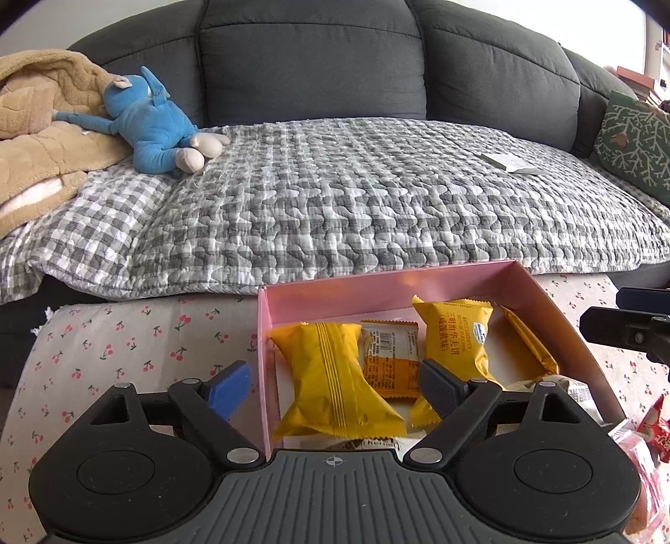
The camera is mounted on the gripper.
- Is it the case that pixel 135,271 is closer to the camera than the plain yellow packet? Reply YES or NO. If it isn't there, say None.
= NO
- Find a labelled yellow packet. Give the pixel, then the depth in millimetres. If it isn't there, say None.
= 456,339, 207 mm
- Could you work out the distance between pixel 581,379 and pixel 355,416 in millimetres? Just the number.
= 198
- Locate a pink box and estimate the distance from the camera (millimetres). If it isn't there, say None.
= 377,293, 272 mm
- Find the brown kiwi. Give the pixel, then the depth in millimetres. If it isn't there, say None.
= None
